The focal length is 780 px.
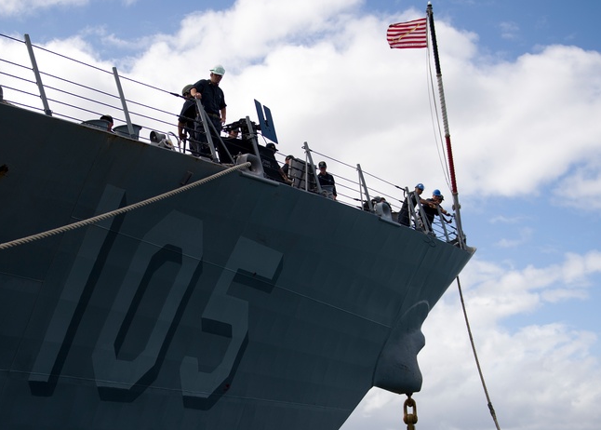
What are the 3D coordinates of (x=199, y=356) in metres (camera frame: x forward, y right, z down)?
(8.94, -1.17, 1.64)

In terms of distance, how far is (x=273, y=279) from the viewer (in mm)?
9589

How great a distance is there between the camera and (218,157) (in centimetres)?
894

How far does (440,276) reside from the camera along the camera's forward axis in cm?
1311

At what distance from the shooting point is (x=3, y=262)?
23.7 ft

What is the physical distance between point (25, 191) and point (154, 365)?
2399 millimetres

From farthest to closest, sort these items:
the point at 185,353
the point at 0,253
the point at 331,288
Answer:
the point at 331,288
the point at 185,353
the point at 0,253

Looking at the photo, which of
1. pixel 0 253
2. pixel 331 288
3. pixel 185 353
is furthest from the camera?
pixel 331 288

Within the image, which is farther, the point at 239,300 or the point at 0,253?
the point at 239,300

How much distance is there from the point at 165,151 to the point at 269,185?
1.55 meters

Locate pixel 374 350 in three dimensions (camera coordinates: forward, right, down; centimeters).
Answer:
(1181, 113, 207)

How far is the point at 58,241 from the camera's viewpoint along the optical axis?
7.56 metres

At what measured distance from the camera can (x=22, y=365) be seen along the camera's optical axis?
24.3 feet

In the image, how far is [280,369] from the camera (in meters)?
10.0

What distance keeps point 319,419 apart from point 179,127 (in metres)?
4.76

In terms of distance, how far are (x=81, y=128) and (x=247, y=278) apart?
2.83m

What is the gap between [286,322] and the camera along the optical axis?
32.4ft

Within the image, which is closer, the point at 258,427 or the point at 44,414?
the point at 44,414

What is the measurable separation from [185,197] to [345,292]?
320cm

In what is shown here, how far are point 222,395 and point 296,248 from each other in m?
2.03

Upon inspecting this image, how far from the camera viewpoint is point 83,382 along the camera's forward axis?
7882mm

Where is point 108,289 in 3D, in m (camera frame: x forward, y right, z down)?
(7.97, -1.97, 0.77)

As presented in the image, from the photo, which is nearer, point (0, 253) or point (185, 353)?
point (0, 253)
